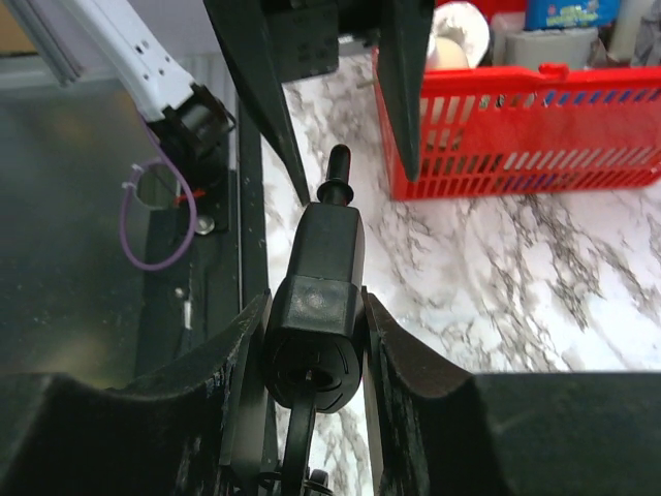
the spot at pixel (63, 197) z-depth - 0.596 metres
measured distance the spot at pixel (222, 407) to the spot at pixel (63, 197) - 0.650 metres
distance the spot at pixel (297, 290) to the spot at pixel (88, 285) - 0.524 metres
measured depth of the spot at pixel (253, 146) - 0.642 metres
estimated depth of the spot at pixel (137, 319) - 0.503 metres
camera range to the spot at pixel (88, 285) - 0.527 metres
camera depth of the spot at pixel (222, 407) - 0.079 metres
